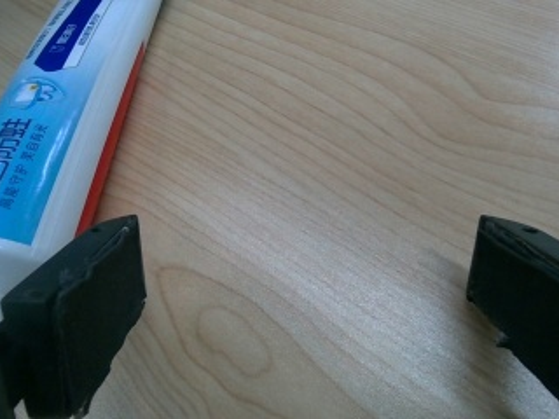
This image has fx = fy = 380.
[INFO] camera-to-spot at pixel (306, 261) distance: 115 millimetres
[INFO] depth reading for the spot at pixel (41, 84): 121 millimetres
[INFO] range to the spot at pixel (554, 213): 114 millimetres
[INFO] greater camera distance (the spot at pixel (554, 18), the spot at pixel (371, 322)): the spot at pixel (554, 18)
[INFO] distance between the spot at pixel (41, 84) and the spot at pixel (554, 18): 197 millimetres
